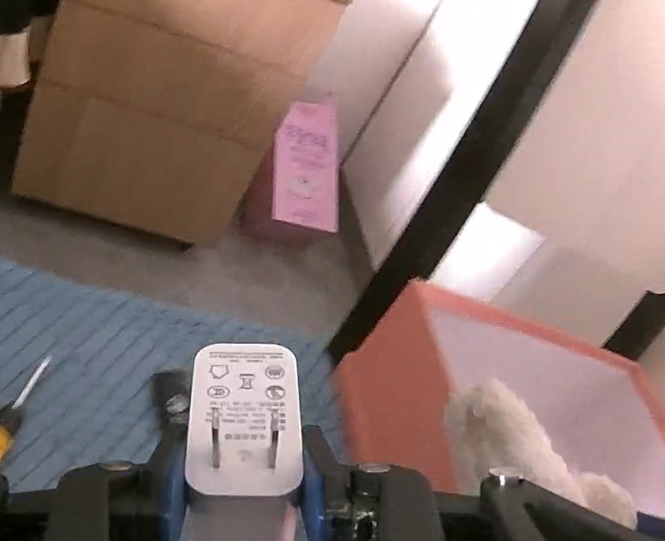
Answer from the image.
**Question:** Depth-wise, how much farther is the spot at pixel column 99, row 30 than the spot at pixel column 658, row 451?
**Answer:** About 30.9 centimetres.

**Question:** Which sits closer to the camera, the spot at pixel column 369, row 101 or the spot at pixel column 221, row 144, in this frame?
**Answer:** The spot at pixel column 221, row 144.

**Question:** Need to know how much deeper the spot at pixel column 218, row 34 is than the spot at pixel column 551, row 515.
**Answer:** About 77.3 centimetres.

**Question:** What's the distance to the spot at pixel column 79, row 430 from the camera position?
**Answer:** About 34.2 centimetres.

